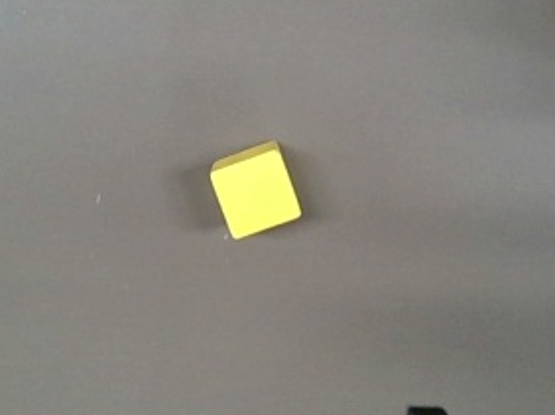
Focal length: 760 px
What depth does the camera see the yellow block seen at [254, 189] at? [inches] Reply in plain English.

Looking through the camera, the yellow block seen at [254, 189] is about 20.0 inches away.

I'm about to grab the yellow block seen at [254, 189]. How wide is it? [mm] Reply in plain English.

A grasp on the yellow block seen at [254, 189] requires a jaw opening of about 48 millimetres.

